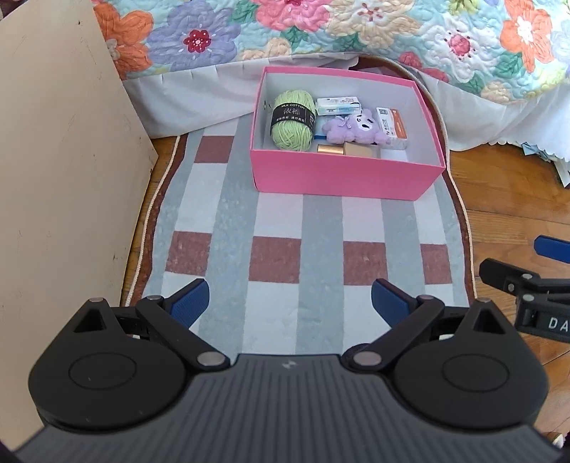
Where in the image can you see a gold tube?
(330,149)

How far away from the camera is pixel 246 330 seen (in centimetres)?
30.4

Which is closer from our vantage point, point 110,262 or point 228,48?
point 110,262

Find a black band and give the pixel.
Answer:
(293,115)

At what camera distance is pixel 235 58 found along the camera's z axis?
0.353m

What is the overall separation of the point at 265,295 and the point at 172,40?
0.380 m

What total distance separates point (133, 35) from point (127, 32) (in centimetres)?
1.1

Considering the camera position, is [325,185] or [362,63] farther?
[362,63]

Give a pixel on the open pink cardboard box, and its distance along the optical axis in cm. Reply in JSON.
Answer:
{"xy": [342, 175], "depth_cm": 33.4}

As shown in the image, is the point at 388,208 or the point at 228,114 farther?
the point at 228,114

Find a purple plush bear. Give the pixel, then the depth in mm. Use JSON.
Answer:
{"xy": [351, 130], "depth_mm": 383}

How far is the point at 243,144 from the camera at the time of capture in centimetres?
43.1

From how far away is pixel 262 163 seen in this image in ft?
1.048

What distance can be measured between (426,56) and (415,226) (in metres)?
0.272

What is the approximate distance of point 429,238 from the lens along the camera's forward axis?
364 mm

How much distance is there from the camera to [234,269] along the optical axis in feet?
1.109

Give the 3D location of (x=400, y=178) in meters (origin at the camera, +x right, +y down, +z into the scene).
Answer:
(0.152, -0.056, 0.331)

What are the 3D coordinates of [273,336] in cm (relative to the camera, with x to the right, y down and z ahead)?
(-1.6, 14.2, 30.2)

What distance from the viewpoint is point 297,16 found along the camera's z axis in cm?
31.2

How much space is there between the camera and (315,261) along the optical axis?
0.346m

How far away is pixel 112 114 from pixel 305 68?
284 millimetres
